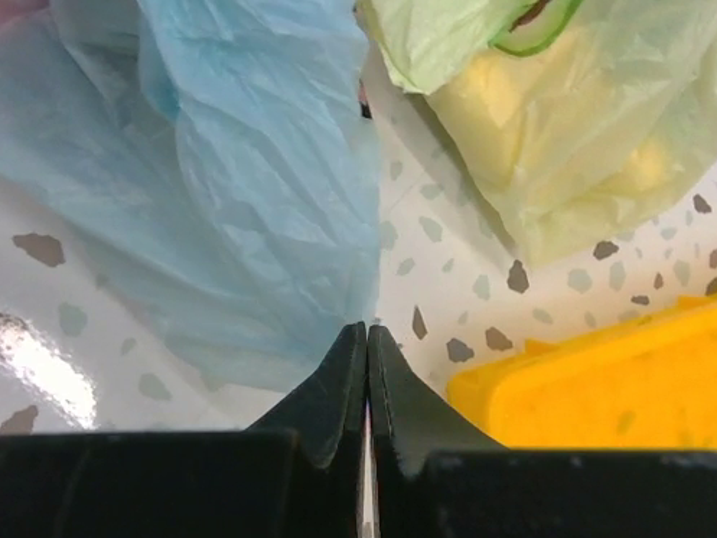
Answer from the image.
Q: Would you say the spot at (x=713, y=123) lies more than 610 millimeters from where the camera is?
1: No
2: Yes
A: 1: No
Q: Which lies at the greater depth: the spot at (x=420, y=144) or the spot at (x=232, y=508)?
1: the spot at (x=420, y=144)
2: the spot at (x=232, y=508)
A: 1: the spot at (x=420, y=144)
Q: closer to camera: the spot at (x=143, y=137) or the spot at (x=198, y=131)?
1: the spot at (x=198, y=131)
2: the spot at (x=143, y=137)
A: 1: the spot at (x=198, y=131)
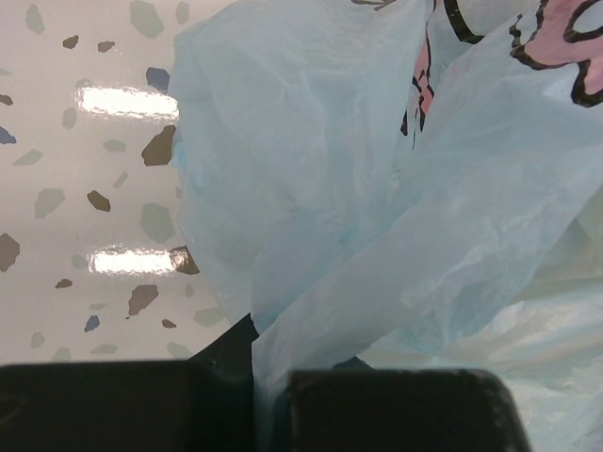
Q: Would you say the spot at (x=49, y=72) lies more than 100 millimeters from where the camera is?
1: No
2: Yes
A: 2: Yes
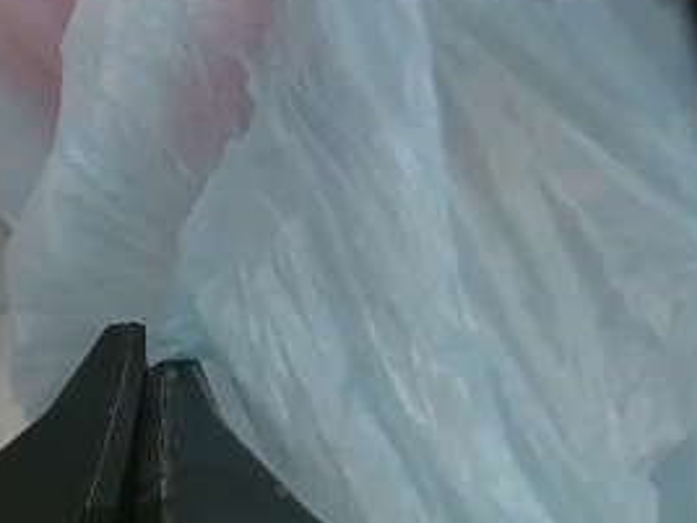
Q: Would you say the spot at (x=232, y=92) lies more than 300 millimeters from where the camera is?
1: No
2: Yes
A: 1: No
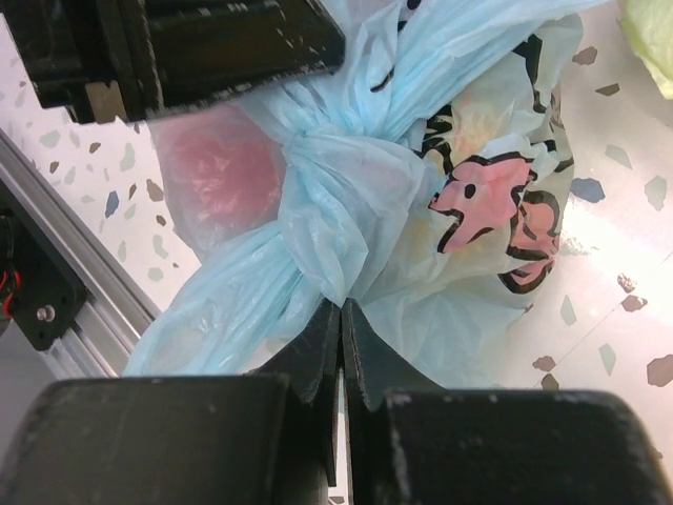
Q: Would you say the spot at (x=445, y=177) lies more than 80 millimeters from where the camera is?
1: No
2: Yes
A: 2: Yes
